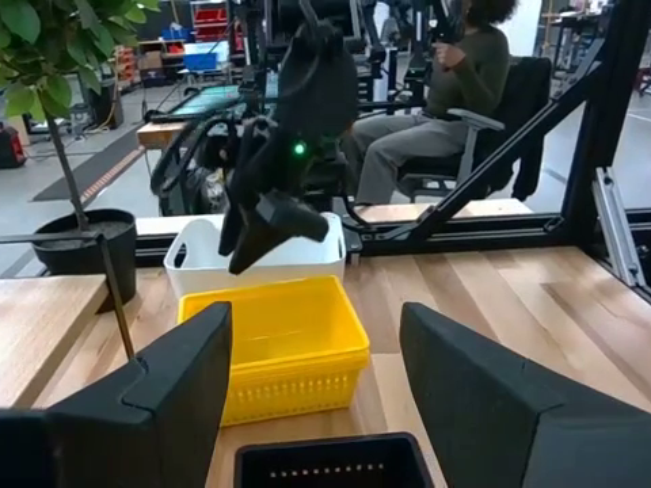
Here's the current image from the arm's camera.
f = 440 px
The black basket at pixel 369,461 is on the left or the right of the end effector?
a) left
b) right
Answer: b) right
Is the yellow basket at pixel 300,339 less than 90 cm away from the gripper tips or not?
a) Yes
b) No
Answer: a) Yes
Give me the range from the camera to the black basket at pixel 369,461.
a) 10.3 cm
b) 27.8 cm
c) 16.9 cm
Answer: b) 27.8 cm
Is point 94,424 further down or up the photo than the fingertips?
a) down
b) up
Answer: a) down
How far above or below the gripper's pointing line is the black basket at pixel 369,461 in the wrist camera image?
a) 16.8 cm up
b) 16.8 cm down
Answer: b) 16.8 cm down
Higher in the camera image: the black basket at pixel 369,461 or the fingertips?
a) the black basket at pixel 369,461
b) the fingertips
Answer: b) the fingertips
